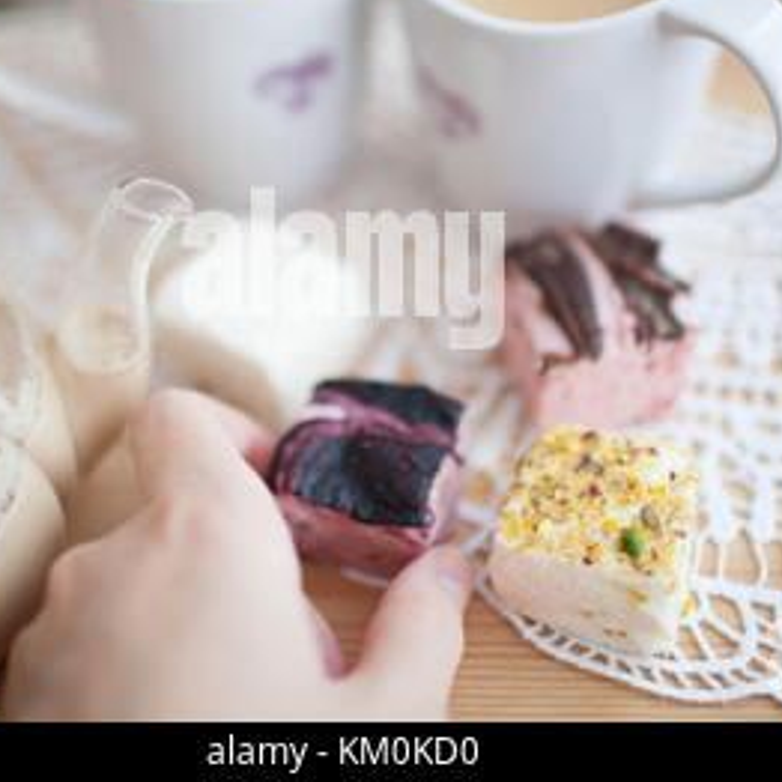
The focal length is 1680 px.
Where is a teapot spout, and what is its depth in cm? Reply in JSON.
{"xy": [111, 311], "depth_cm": 39.4}
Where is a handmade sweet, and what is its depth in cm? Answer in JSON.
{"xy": [601, 538], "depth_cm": 35.9}
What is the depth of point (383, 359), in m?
0.436
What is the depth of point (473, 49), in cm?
40.0
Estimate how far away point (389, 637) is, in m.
0.355
